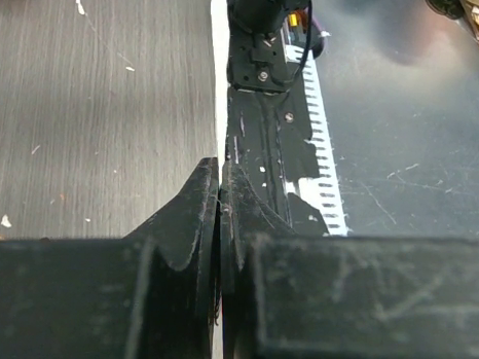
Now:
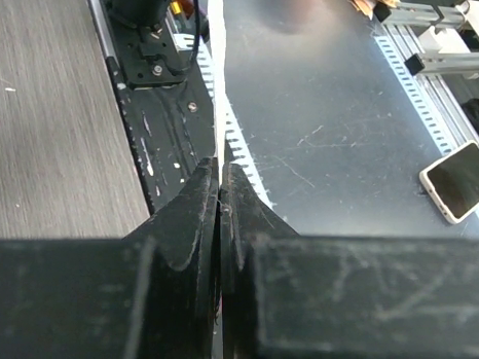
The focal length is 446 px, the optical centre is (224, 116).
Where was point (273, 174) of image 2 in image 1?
[355, 200]
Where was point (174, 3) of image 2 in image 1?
[292, 15]
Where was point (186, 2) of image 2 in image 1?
[304, 16]
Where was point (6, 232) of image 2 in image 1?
[101, 192]
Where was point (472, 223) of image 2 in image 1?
out of view
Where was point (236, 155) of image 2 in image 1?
[322, 173]
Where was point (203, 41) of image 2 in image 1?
[312, 56]
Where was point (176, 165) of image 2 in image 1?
[261, 168]
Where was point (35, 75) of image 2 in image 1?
[153, 60]
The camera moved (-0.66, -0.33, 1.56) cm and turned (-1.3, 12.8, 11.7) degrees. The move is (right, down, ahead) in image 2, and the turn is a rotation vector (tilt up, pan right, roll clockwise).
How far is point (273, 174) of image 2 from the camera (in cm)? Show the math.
Match in image 1: (355, 200)
Lens distortion: small
With the camera's turn undone = (355, 200) rotated by (1.3, -12.8, -11.7) degrees = (265, 169)
Disparity in x = 265 − 273 = -8 px, too small to triangulate
Estimated depth ≈ 49.6 cm
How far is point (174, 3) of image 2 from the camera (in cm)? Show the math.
Match in image 1: (292, 15)
Lens distortion: small
With the camera's turn undone = (292, 15) rotated by (1.3, -12.8, -11.7) degrees = (170, 3)
Disparity in x = 170 − 174 = -4 px, too small to triangulate
Estimated depth ≈ 56.7 cm
